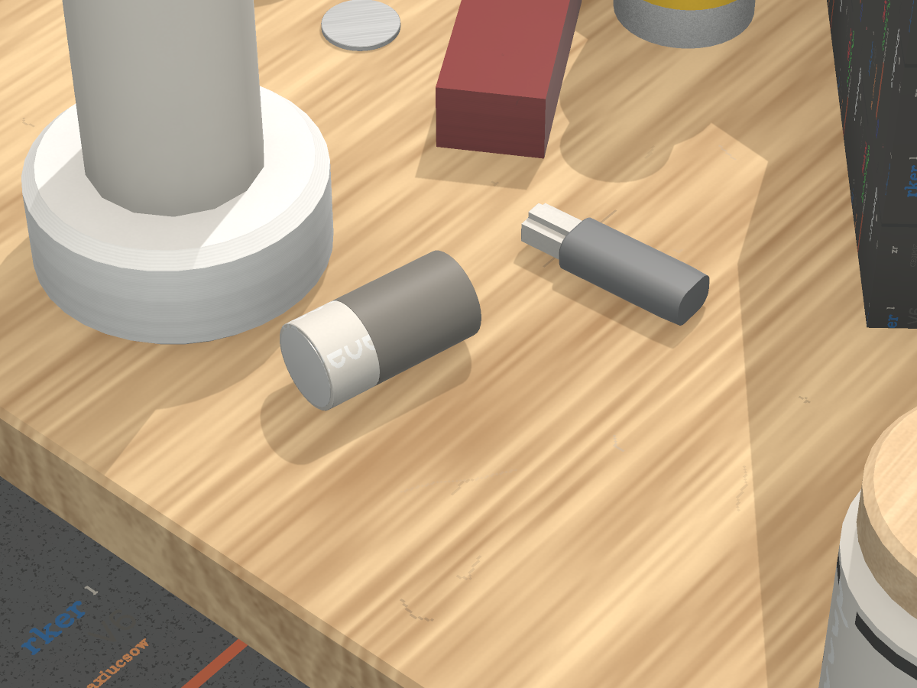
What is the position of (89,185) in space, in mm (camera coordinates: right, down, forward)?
(-103, -44, 717)

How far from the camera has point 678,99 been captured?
80.1 cm

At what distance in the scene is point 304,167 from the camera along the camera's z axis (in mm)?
723

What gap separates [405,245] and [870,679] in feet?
0.887

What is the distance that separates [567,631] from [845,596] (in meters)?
0.137

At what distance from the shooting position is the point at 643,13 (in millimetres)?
817

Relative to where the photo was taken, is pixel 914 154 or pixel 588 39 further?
pixel 588 39

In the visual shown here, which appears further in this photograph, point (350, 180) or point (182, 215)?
point (350, 180)

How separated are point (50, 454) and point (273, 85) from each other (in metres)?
0.166

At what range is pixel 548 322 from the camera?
728 mm

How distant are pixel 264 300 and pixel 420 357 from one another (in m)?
0.048

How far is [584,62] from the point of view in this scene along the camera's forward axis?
0.815m

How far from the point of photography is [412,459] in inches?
27.13

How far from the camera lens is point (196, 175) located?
2.297 ft

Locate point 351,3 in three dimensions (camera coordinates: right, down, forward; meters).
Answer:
(-0.035, -0.110, 0.835)

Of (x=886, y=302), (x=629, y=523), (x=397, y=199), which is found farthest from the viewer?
(x=397, y=199)

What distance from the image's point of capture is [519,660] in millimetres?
639
